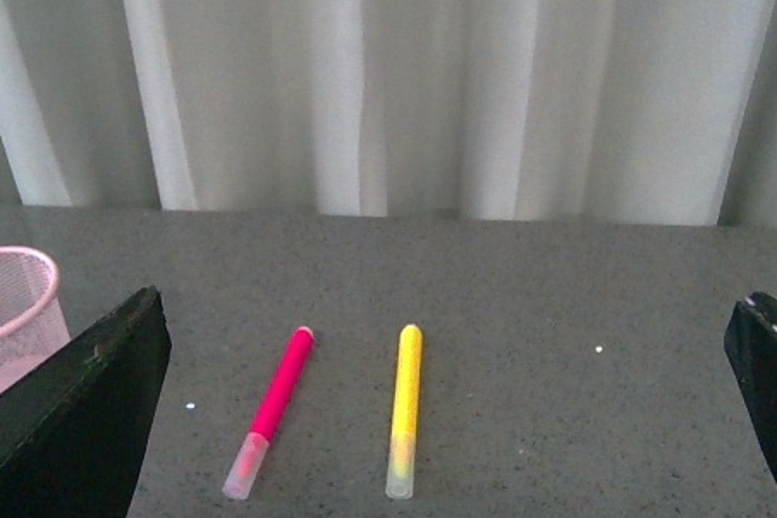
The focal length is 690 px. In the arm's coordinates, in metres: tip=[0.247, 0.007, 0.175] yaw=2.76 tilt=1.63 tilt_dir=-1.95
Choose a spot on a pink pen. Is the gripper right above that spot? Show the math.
Pink pen: at (244, 472)
Where the gripper would land: below the picture
Offset right in the picture ≈ -0.097 m
Offset up in the picture ≈ 0.196 m
Picture right, in the arm's axes = (cos(yaw), sin(yaw)) = (cos(2.76), sin(2.76)) = (-0.928, 0.372)
Picture up, in the arm's axes = (-sin(yaw), cos(yaw)) = (-0.372, -0.928)
Move = offset right × picture right + offset up × picture up = -0.097 × (-0.928, 0.372) + 0.196 × (-0.372, -0.928) = (0.017, -0.218) m
New position = tip + move = (0.247, 0.007) + (0.017, -0.218) = (0.264, -0.211) m
Length of the move = √(0.017² + (-0.218)²) = 0.219 m
Lined up (within 0.02 m)? 0.219 ≥ 0.02, so no
